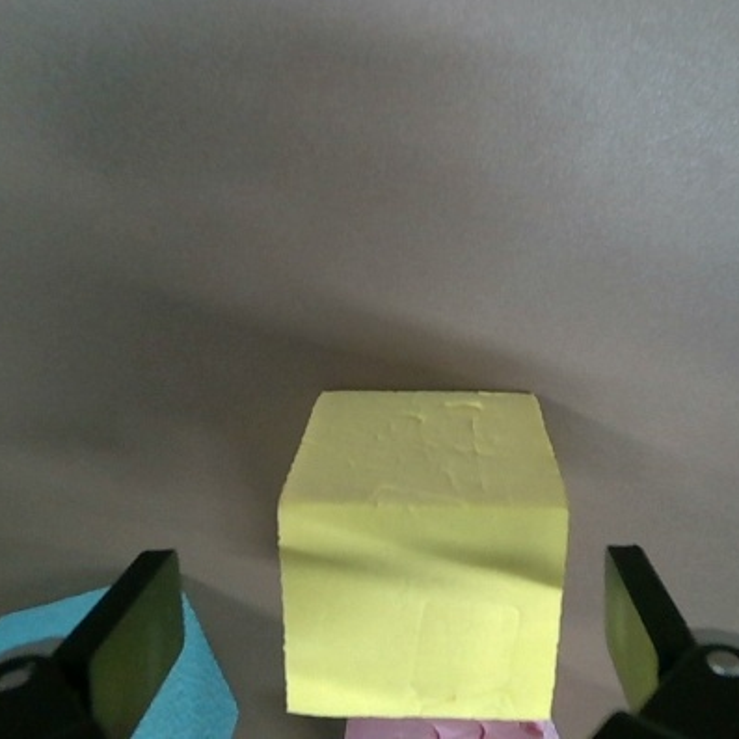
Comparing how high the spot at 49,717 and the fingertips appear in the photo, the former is lower.
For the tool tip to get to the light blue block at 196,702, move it 6cm to the left, 7cm down and 4cm forward.
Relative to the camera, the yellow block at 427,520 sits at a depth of 15cm.
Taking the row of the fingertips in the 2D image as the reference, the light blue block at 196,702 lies below it.
